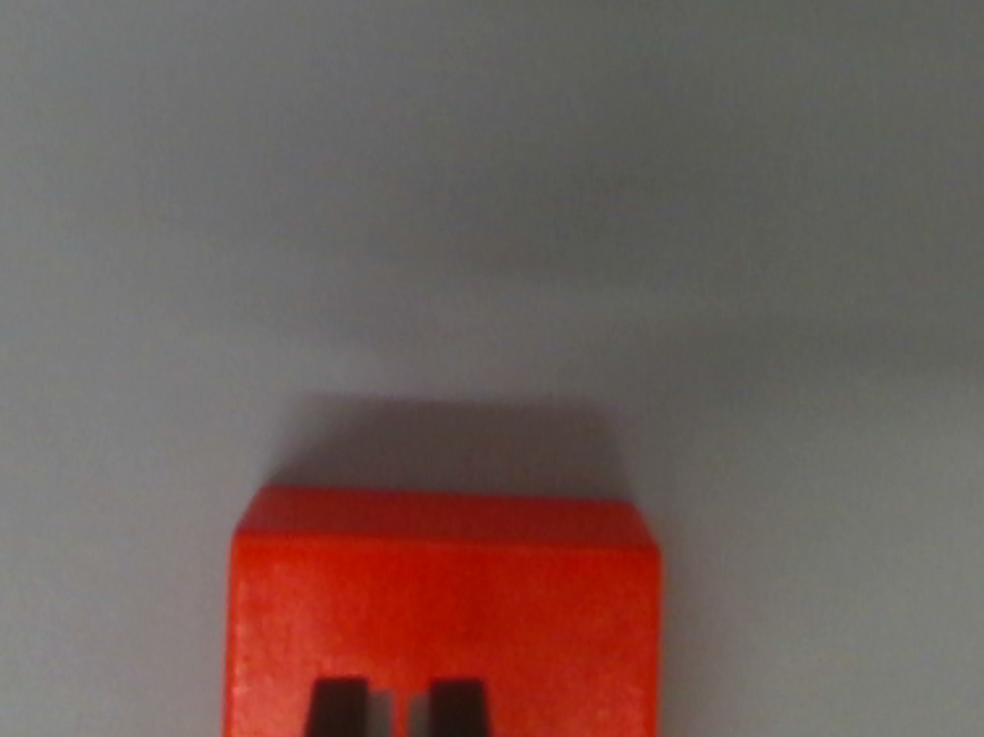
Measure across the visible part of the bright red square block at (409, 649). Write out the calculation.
True span ≈ 4.3 cm
Opposite edges: (229, 643), (656, 659)
Span in pixels = √((656 - 229)² + (659 - 643)²) = 427 px
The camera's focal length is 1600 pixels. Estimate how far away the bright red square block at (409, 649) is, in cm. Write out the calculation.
Depth = focal length × true span / span in pixels = 1600 × 4.3 / 427 = 16.1 cm
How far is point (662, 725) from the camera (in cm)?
17.9
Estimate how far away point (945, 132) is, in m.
0.176
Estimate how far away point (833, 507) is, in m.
0.178
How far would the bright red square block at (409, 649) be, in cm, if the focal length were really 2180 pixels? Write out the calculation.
Depth = focal length × true span / span in pixels = 2180 × 4.3 / 427 = 22.0 cm
